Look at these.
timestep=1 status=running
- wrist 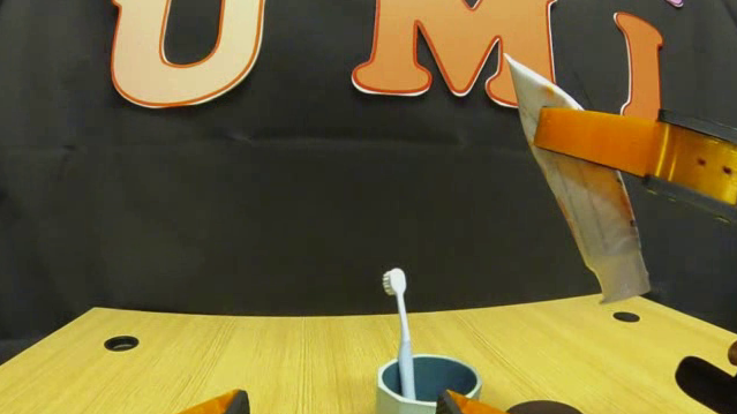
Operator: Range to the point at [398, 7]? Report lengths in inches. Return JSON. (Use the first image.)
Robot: {"estimate_in": 21.3}
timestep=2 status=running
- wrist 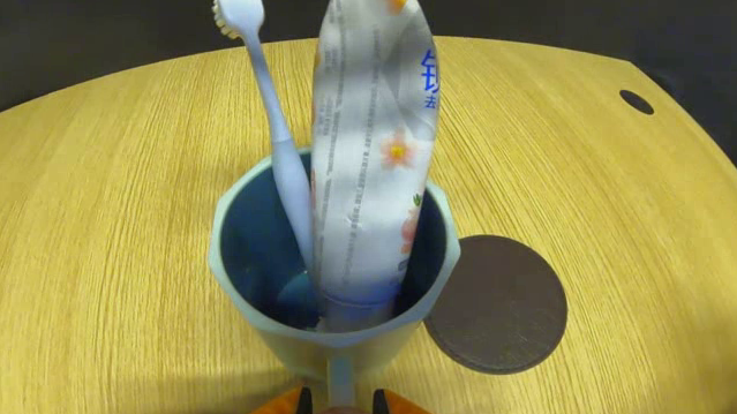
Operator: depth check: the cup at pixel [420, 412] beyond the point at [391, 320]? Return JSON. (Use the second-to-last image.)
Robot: {"estimate": false}
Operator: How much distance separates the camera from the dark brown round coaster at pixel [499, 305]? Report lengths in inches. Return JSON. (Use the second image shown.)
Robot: {"estimate_in": 8.7}
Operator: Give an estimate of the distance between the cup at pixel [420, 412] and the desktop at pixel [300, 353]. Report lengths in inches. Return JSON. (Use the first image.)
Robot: {"estimate_in": 12.2}
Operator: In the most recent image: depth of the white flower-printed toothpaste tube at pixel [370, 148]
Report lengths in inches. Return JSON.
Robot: {"estimate_in": 4.1}
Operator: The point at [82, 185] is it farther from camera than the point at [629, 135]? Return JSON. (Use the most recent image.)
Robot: {"estimate": false}
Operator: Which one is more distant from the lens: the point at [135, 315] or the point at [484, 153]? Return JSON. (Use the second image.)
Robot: {"estimate": "point at [484, 153]"}
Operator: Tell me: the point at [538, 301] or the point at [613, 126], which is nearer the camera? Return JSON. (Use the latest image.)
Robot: {"estimate": "point at [538, 301]"}
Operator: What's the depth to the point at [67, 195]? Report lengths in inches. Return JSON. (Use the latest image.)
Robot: {"estimate_in": 10.9}
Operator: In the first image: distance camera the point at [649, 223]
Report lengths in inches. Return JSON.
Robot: {"estimate_in": 22.4}
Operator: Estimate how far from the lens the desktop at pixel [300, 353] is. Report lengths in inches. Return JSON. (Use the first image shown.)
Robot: {"estimate_in": 19.3}
